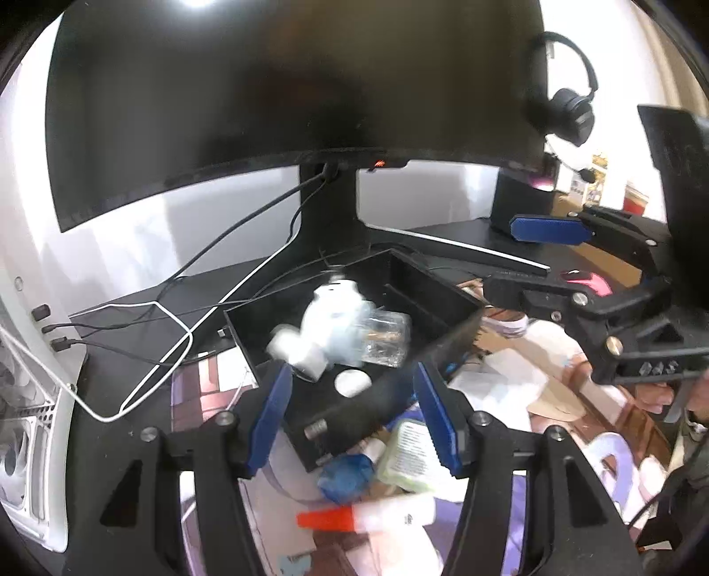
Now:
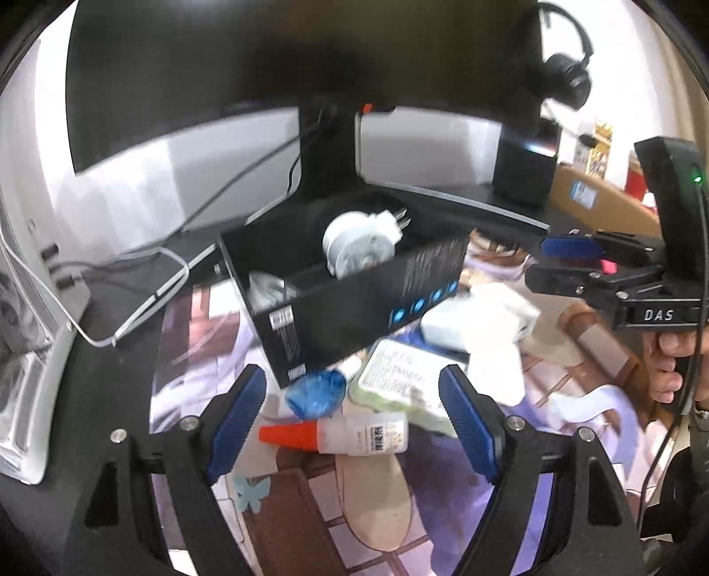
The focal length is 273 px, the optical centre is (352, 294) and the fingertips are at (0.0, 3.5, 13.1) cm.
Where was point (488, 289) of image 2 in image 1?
[498, 356]
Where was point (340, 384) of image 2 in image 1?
[368, 467]
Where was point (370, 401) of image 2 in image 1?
[397, 481]
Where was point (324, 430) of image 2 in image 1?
[358, 513]
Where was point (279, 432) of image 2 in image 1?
[315, 517]
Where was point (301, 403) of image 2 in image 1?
[332, 488]
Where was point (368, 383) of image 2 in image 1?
[395, 466]
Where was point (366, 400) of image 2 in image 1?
[394, 481]
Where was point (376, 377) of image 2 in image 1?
[402, 460]
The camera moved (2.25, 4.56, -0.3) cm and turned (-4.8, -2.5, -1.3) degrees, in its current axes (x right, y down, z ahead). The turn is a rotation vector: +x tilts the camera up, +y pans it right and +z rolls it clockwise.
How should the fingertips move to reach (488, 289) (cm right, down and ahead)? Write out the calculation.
In image 1: (498, 356)
Lens distortion: too large to triangulate
Depth ~ 22.0 cm
Right of the camera ~ 12.0 cm
Down from the camera ~ -0.4 cm
Offset = (right, down, depth) - fingertips = (12.0, -0.4, 22.0) - (0.0, 3.5, 13.1) = (12.0, -3.9, 8.9) cm
Between the fingers? no
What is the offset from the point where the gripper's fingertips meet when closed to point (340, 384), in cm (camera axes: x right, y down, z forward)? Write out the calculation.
In image 1: (368, 467)
Lens distortion: too large to triangulate
Depth ~ 16.4 cm
Right of the camera ~ -0.7 cm
Down from the camera ~ 5.7 cm
Offset = (right, down, depth) - fingertips = (-0.7, 5.7, 16.4) - (0.0, 3.5, 13.1) = (-0.7, 2.2, 3.3) cm
Between the fingers? no
